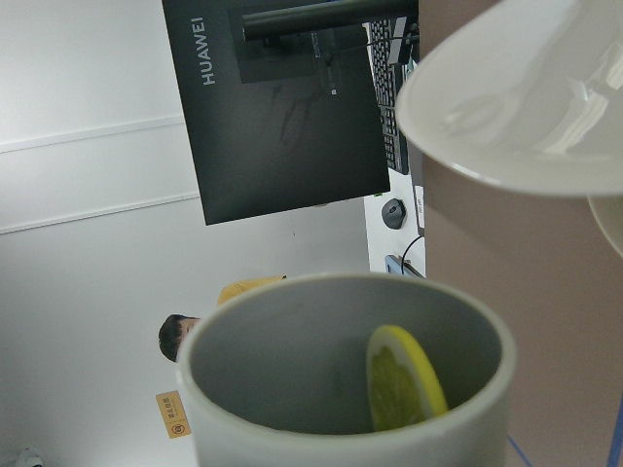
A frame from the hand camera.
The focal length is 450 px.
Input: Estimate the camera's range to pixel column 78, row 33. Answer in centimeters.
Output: 222.6 centimeters.
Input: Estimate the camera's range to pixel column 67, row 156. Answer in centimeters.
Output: 238.6 centimeters.
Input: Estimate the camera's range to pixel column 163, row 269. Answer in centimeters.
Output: 267.9 centimeters.
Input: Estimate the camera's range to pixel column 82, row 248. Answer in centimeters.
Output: 254.4 centimeters.
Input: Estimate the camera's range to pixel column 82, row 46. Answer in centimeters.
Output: 224.6 centimeters.
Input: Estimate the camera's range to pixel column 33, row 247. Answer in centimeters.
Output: 249.6 centimeters.
